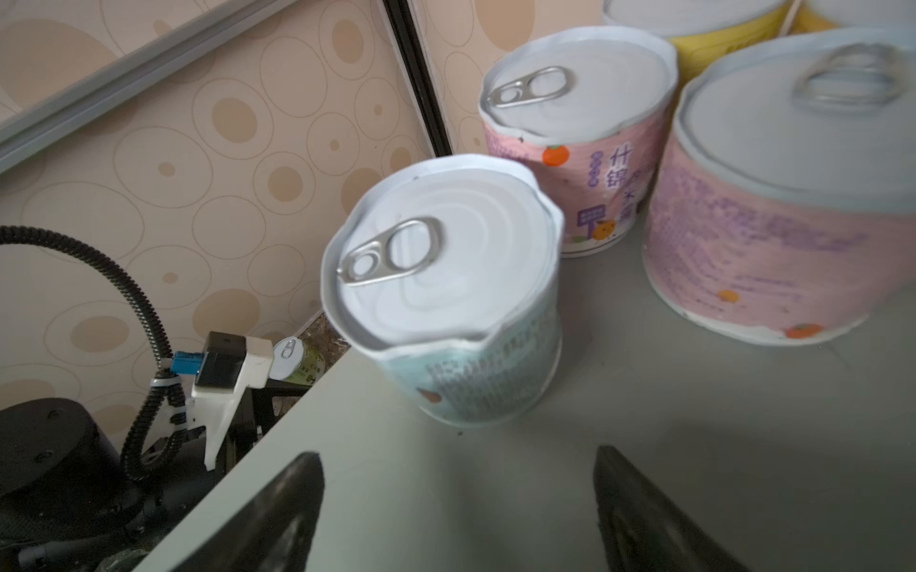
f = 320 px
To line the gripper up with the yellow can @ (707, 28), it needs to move 9.9 cm right.
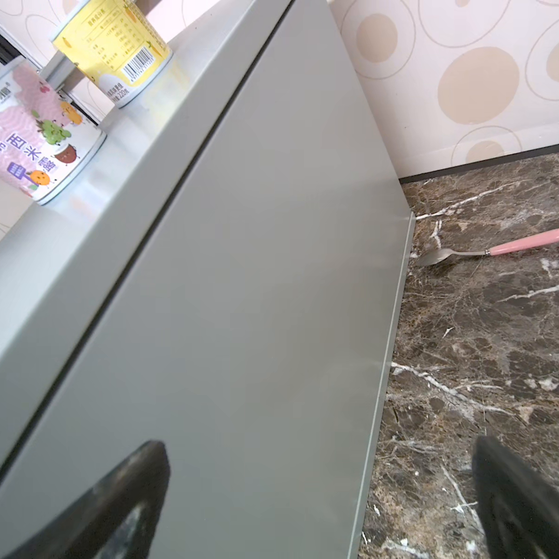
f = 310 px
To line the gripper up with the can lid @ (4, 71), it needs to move 20.1 cm left.
